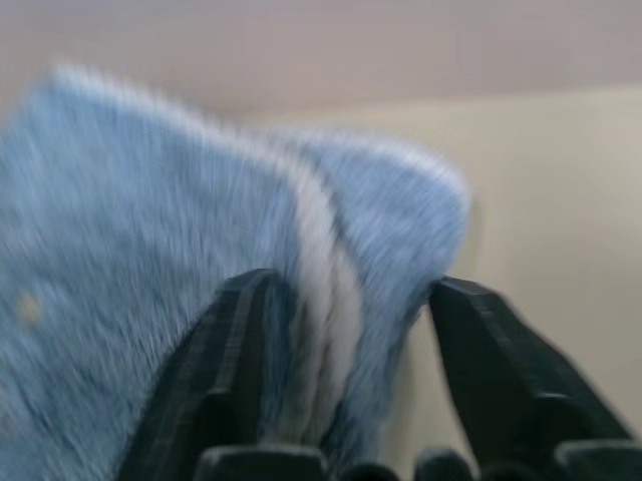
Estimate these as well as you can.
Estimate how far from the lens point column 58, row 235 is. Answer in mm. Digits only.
107
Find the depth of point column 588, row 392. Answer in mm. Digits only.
64
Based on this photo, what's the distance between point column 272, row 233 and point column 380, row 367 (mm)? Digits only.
43
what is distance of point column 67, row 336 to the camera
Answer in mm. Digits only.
91
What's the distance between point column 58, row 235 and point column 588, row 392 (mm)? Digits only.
126
